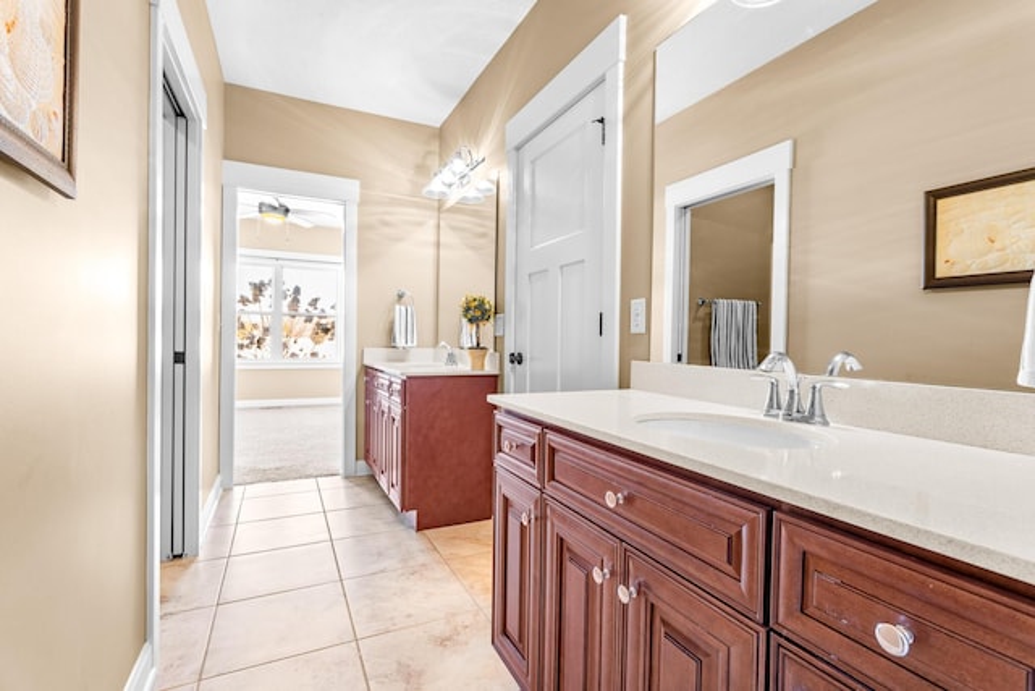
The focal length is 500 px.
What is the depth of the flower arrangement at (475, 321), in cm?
297.3
